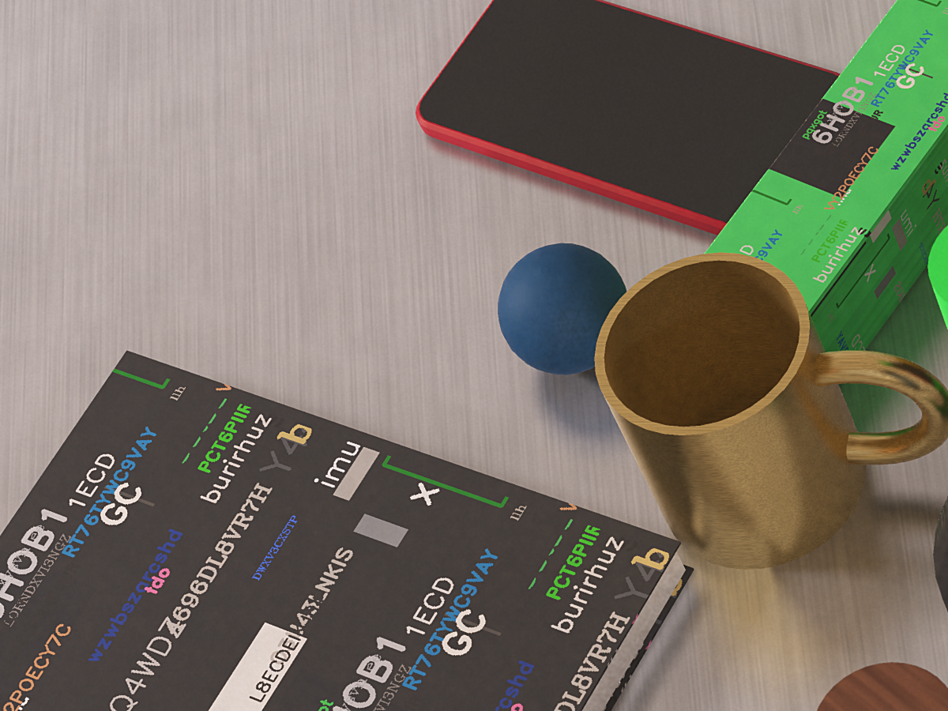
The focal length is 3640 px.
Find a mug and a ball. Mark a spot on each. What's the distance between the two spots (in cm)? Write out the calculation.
Mug: at (769, 452), depth ≈ 108.1 cm
Ball: at (558, 306), depth ≈ 116.1 cm
Gap across the image ≈ 7.5 cm
Depth gap = 116.1 − 108.1 = 8.0 cm
Straight-line distance = √(gap across the image² + depth gap²) = √(7.5² + 8.0²) = 11.0 cm
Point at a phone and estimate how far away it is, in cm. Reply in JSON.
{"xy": [622, 104], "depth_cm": 124.2}
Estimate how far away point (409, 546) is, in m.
1.15
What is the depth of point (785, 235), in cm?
114.6
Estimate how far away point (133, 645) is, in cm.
116.3
